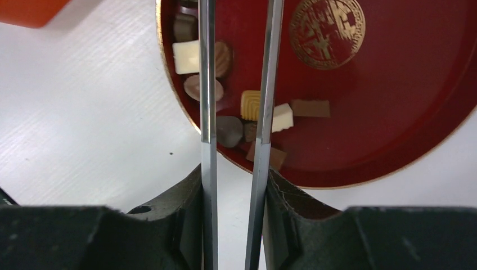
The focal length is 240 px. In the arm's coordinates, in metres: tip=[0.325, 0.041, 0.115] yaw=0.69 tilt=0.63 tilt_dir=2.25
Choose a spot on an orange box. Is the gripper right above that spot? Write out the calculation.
Orange box: pixel (28, 13)
Going straight down, the gripper lands at: (234, 130)
Error right in the image ≈ -0.174 m
Error up in the image ≈ 0.101 m
Image right, in the arm's axes = (cos(yaw), sin(yaw)) = (cos(0.69), sin(0.69)) = (0.771, 0.637)
Image up, in the arm's axes = (-sin(yaw), cos(yaw)) = (-0.637, 0.771)
Move = error right * image right + error up * image up = -0.174 * (0.771, 0.637) + 0.101 * (-0.637, 0.771) = (-0.198, -0.033) m
New position = tip + move = (0.325, 0.041) + (-0.198, -0.033) = (0.127, 0.008) m
Length of the move = sqrt((-0.198)^2 + (-0.033)^2) = 0.201 m
Lined up (within 0.02 m)? 0.201 >= 0.02, so no
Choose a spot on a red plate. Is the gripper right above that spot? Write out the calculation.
Red plate: pixel (376, 57)
Going straight down, the gripper lands at: (234, 130)
Error right in the image ≈ 0.136 m
Error up in the image ≈ 0.068 m
Image right, in the arm's axes = (cos(yaw), sin(yaw)) = (cos(0.69), sin(0.69)) = (0.771, 0.637)
Image up, in the arm's axes = (-sin(yaw), cos(yaw)) = (-0.637, 0.771)
Move = error right * image right + error up * image up = 0.136 * (0.771, 0.637) + 0.068 * (-0.637, 0.771) = (0.062, 0.139) m
New position = tip + move = (0.325, 0.041) + (0.062, 0.139) = (0.387, 0.180) m
Length of the move = sqrt(0.062^2 + 0.139^2) = 0.152 m
Lined up (within 0.02 m)? 0.152 >= 0.02, so no
